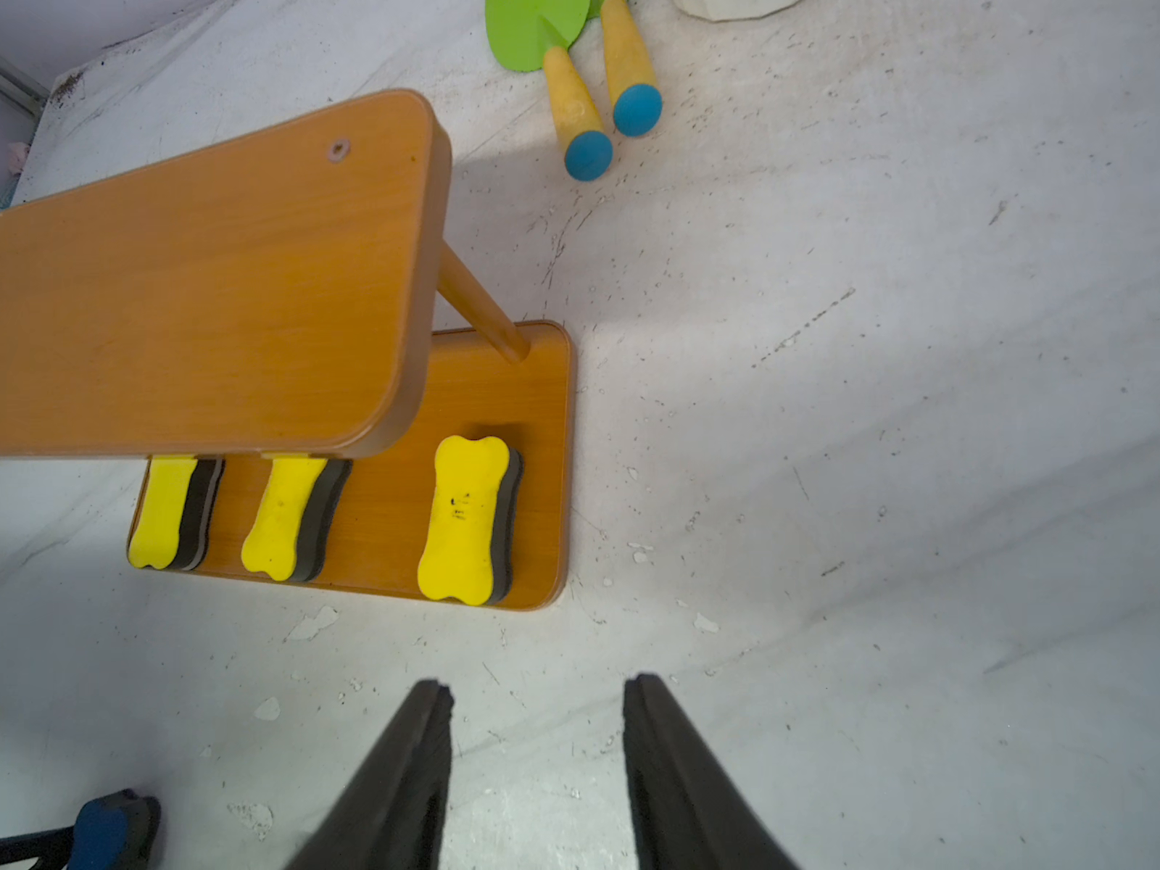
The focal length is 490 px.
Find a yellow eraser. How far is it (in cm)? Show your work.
Position in the image: (465, 566)
Edges: (430, 513), (512, 525)
Size in pixels = √((512 - 430)² + (525 - 513)²) = 83 px
Actual size ≈ 3.8 cm
Depth = focal length · actual size / size in pixels = 490 · 3.8 / 83 = 22.4 cm
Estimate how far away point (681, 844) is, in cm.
6.4
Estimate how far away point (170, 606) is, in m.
0.309
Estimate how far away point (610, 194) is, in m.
0.278
